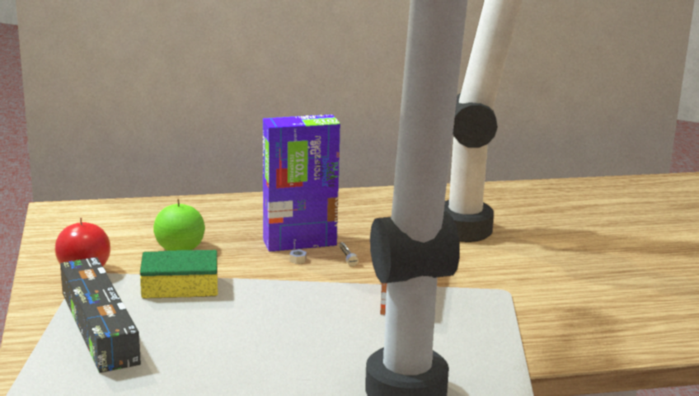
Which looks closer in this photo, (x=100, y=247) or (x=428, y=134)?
(x=428, y=134)

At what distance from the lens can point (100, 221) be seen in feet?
4.801

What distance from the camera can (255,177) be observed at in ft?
5.709

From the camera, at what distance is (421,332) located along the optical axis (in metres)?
1.036

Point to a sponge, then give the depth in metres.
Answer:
(179,274), 1.248 metres

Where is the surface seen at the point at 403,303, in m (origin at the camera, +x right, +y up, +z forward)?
(0.051, -0.098, 1.024)

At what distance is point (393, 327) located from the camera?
1039mm

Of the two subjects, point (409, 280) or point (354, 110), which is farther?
point (354, 110)

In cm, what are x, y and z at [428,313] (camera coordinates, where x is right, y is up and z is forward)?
(7.4, -10.9, 103.2)

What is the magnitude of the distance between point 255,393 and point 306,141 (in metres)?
0.378

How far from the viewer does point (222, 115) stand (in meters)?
1.691

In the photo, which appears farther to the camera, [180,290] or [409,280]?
[180,290]

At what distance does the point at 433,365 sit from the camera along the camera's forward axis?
42.11 inches

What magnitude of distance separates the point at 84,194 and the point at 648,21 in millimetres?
940

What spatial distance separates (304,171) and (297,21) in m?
0.379

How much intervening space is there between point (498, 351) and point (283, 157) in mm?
367

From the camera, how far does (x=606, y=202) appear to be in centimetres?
157.7

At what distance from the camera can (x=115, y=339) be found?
1098mm
